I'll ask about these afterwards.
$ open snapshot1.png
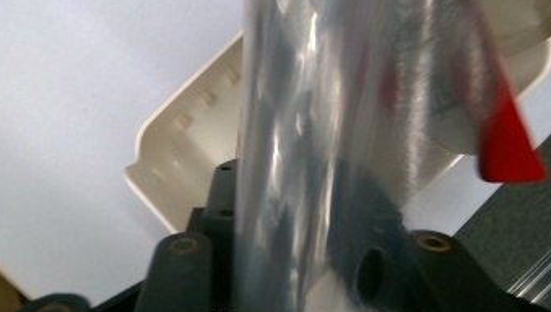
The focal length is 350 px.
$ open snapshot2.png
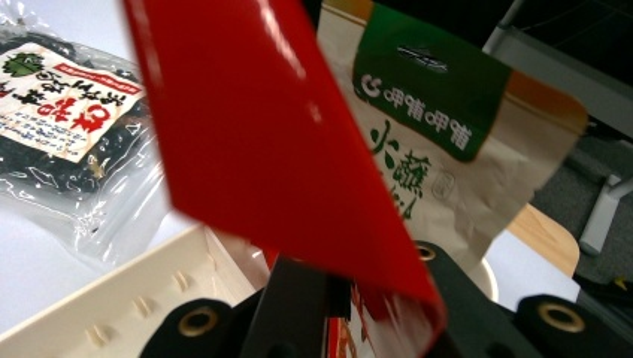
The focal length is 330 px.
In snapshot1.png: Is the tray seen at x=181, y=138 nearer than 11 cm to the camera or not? No
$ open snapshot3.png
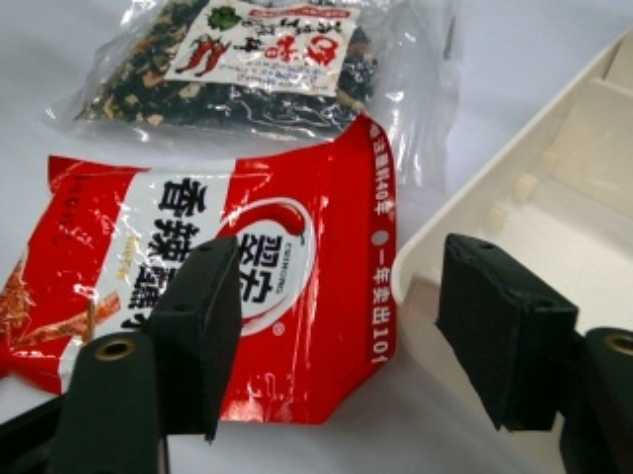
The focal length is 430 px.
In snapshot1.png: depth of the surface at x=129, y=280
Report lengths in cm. Maybe 28.0 cm.
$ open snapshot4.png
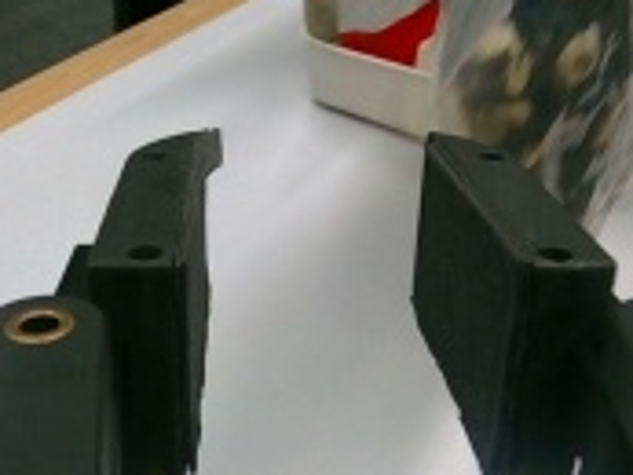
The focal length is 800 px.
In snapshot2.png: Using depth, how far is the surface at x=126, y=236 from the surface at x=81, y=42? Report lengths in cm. Best guess: 25.9 cm.
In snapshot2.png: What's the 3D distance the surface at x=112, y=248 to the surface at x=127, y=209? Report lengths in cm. About 3.0 cm apart.
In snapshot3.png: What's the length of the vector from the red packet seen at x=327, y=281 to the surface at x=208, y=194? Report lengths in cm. I'd say 10.0 cm.
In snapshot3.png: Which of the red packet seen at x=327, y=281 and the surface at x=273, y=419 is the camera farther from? The red packet seen at x=327, y=281 is the farther one.
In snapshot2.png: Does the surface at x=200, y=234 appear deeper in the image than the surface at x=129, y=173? No
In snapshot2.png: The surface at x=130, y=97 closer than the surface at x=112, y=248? No
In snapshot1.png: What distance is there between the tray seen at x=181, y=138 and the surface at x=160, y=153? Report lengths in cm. Looks like 2.2 cm.
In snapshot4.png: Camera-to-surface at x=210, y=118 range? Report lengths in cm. Somewhere near 52.2 cm.
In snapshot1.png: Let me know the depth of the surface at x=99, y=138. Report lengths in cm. About 27.6 cm.
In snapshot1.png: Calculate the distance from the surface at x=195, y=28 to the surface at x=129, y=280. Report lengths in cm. About 21.1 cm, straight-line.
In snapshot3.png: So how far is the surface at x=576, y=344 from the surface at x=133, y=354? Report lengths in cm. roughly 7.0 cm
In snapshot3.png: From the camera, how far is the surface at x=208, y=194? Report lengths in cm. About 25.2 cm.
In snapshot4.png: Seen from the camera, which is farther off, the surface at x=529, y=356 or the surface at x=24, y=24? The surface at x=24, y=24 lies farther out.
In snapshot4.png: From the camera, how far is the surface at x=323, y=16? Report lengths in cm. The surface at x=323, y=16 sits about 50.2 cm away.
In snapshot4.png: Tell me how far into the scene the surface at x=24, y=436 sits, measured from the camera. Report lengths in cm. Maybe 6.1 cm.
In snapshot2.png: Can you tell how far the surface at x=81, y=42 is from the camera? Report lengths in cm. It's 35.4 cm away.
